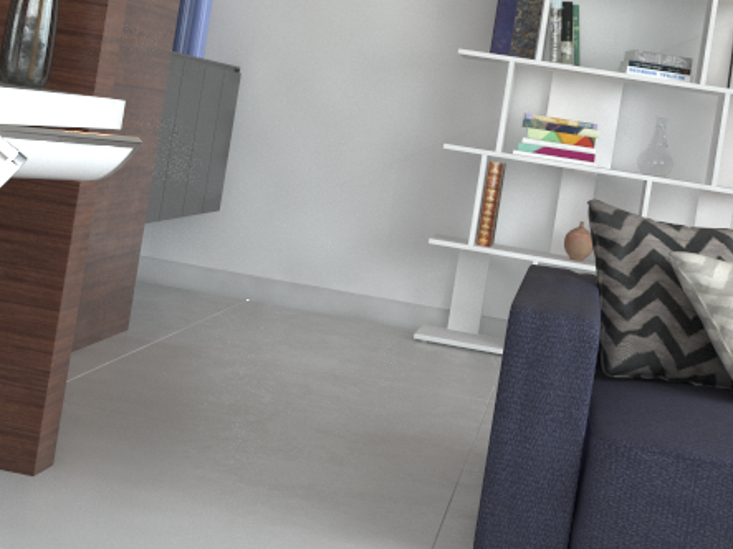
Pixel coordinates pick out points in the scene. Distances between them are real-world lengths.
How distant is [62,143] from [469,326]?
3593 millimetres

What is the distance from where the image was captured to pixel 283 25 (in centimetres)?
579

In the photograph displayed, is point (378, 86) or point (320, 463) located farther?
point (378, 86)

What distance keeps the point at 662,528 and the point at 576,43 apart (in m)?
3.04

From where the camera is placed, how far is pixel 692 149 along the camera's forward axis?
5.60 metres

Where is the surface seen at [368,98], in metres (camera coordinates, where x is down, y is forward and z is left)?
(-0.70, 5.77, -0.01)

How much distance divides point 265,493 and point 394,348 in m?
2.20

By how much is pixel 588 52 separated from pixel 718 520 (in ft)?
10.6

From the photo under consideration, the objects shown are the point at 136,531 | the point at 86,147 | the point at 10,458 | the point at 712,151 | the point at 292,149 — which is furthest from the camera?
the point at 292,149

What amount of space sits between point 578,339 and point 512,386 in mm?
150

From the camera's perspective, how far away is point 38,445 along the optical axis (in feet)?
9.67

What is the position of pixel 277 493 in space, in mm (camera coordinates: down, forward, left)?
(450, 3116, 186)

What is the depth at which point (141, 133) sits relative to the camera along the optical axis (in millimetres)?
4523

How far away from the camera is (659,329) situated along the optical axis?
331 cm

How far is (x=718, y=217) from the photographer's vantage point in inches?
219

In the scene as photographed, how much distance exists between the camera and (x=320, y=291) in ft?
19.2

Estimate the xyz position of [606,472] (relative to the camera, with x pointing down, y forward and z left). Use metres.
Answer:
(0.35, 2.71, -0.43)

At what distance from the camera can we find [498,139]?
5396mm

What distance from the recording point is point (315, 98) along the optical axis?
5798mm

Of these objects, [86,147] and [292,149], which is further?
[292,149]

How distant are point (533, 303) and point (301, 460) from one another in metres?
0.86

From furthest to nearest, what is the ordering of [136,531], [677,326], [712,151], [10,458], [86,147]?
1. [712,151]
2. [677,326]
3. [10,458]
4. [136,531]
5. [86,147]
